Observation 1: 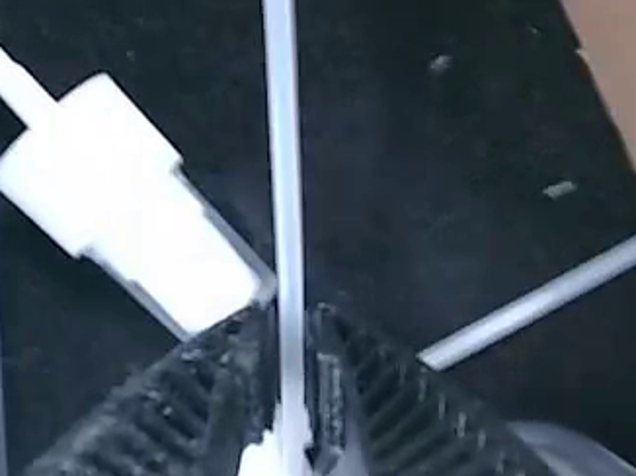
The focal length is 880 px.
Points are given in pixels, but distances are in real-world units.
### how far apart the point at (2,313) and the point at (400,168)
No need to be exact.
Roughly 3 in in a straight line.

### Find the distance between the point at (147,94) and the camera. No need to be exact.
It's 6 in away.

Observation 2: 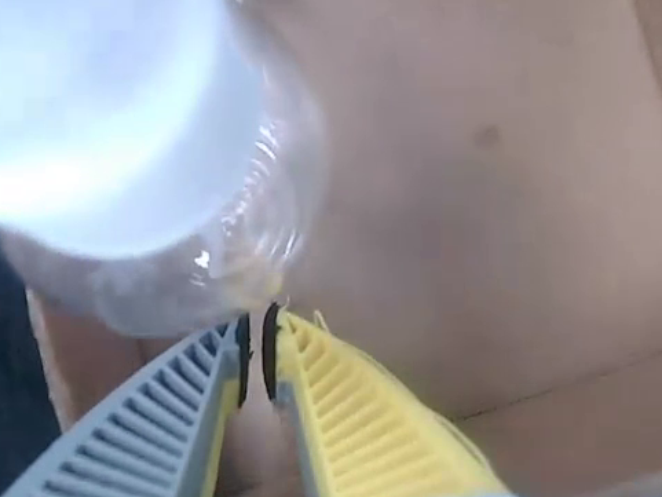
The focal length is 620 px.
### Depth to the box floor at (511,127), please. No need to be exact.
The box floor at (511,127) sits about 7 in away.

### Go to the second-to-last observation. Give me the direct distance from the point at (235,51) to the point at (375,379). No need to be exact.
2 in

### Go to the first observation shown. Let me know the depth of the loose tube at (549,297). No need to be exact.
Approximately 6 in.

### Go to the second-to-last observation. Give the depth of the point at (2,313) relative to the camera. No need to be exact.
6 in from the camera.

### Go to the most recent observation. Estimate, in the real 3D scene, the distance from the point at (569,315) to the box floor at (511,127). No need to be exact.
2 in or so.

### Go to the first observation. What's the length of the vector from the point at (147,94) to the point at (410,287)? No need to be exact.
2 in or so.

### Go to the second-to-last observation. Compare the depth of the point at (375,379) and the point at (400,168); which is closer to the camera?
The point at (375,379), it seems.

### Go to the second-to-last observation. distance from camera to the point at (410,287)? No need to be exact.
It's 6 in away.

